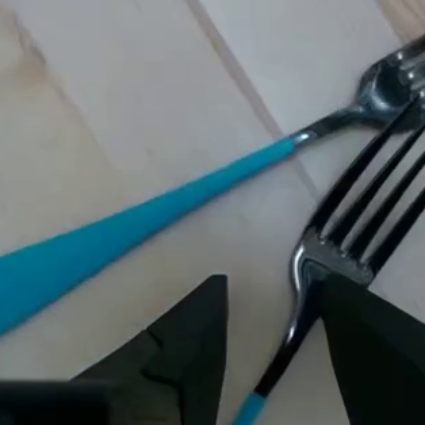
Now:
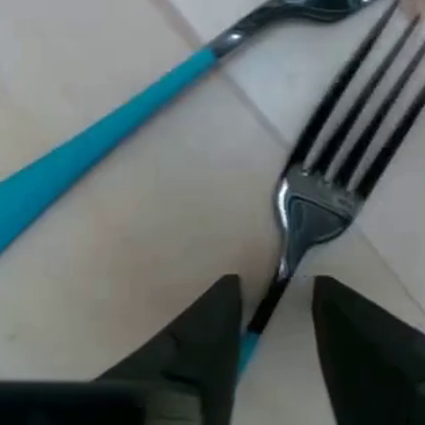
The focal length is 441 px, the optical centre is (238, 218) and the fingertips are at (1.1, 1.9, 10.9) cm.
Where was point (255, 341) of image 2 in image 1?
[261, 404]
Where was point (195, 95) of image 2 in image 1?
[267, 180]
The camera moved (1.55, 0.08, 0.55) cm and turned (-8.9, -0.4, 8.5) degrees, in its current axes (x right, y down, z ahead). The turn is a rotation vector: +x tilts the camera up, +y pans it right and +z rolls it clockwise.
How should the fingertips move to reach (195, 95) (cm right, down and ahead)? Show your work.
Same point in image 1: (267, 180)
Lens distortion: small
Corrected for the turn = (267, 180) rotated by (8.9, 0.4, -8.5) degrees = (260, 105)
Disparity in x = 260 - 195 = 65 px
Pixels from centre = 260 - 238 = 22 px
Depth = (focal length * move right - pixels from centre * move ahead) / disparity = (441 * 1.55 - 22 * 0.55) / 65 = (683.55 - 12.1) / 65 = 671.45 / 65 = 10.3 cm
Right of the camera = (x - centre x) * depth / focal length = (195 - 238) * 10.3 / 441 = -1.0 cm
Down from the camera = (y - centre y) * depth / focal length = (95 - 218) * 10.3 / 441 = -2.9 cm
Offset = (right, down, depth) - fingertips = (-1.0, -2.9, 10.3) - (1.1, 1.9, 10.9) = (-2.1, -4.8, -0.6) cm
Between the fingers? no
